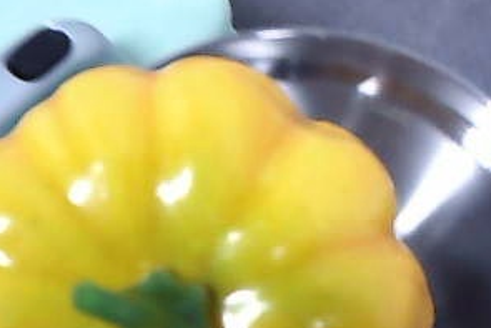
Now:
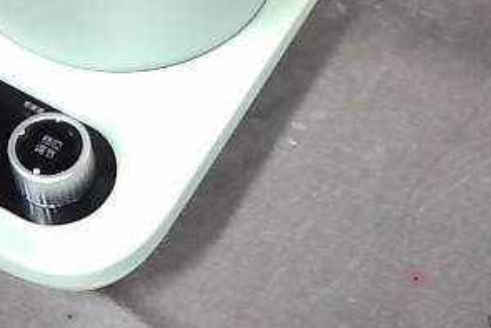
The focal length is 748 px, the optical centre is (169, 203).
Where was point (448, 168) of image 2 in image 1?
out of view
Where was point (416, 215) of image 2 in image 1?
out of view
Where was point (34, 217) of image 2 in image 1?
out of view
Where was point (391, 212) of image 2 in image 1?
out of view
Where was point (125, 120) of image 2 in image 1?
out of view
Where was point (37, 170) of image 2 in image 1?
out of view
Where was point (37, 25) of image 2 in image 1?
out of view
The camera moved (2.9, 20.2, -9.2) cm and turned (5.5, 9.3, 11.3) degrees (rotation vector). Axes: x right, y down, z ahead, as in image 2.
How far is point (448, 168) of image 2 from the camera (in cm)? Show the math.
In image 1: out of view, so can't triangulate
Depth by eye ≈ 38.3 cm
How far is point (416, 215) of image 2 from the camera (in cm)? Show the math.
In image 1: out of view, so can't triangulate
Depth by eye ≈ 37.0 cm
